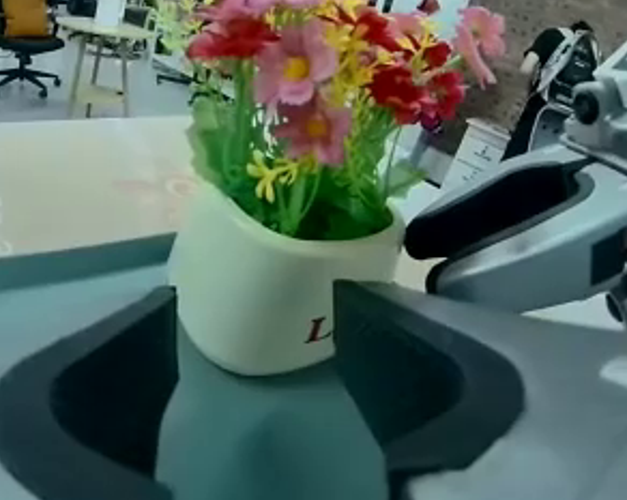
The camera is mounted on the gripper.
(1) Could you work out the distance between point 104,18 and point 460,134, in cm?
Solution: 247.5 cm
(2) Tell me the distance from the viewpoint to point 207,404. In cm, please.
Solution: 14.1 cm
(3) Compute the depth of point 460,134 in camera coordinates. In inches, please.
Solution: 88.8 in
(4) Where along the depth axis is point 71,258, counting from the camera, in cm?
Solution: 14.5 cm
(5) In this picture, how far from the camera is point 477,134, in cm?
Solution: 189.0 cm
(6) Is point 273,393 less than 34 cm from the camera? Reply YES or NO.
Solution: YES
